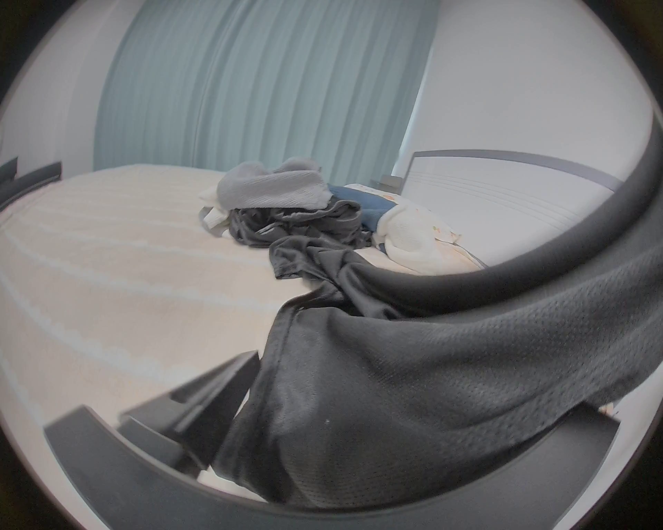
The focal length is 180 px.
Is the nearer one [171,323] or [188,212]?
[171,323]

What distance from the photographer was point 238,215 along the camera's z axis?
223 millimetres

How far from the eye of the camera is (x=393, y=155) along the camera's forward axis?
4.509ft

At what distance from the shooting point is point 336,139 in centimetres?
125.8

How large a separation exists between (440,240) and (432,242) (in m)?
0.44

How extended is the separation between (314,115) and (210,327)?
5.198ft

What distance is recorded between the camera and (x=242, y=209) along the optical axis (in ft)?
0.73

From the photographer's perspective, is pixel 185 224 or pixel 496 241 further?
pixel 496 241

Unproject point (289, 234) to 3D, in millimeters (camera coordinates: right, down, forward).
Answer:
(-65, -47, 274)

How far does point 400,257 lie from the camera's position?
342 millimetres

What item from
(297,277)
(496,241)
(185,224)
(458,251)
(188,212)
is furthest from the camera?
(458,251)

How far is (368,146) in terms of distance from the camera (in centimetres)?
132.9

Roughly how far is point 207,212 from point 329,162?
52.69 inches

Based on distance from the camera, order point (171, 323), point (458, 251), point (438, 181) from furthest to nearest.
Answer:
point (438, 181)
point (458, 251)
point (171, 323)

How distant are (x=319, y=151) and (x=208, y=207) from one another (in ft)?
4.34

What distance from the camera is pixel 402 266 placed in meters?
0.34

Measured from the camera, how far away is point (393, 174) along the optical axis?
56.51 inches

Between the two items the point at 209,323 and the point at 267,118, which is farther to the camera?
the point at 267,118

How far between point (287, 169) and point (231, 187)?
94 millimetres

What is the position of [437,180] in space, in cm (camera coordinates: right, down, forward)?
(57.2, -45.5, 82.0)

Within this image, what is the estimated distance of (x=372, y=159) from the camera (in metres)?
1.40

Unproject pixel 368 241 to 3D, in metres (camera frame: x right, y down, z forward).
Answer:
(0.082, -0.051, 0.381)

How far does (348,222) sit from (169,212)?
348mm
